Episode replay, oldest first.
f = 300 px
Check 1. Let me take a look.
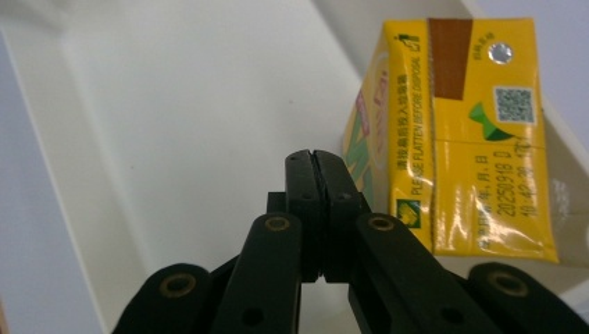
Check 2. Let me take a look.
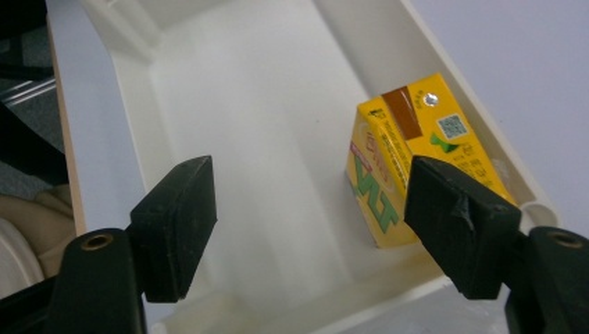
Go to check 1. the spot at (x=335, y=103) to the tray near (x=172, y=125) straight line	10.4 centimeters.
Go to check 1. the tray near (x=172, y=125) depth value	19.2 centimeters.
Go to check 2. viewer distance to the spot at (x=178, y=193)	7.6 centimeters.
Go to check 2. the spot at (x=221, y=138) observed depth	25.2 centimeters.
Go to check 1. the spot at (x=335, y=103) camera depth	18.9 centimeters.
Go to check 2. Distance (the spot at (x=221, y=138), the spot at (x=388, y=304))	17.8 centimeters.
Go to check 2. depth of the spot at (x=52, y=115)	109.0 centimeters.
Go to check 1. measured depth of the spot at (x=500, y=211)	7.5 centimeters.
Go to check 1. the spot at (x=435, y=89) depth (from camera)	7.9 centimeters.
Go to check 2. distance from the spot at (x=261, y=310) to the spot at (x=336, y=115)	15.8 centimeters.
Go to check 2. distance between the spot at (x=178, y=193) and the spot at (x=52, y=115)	133.8 centimeters.
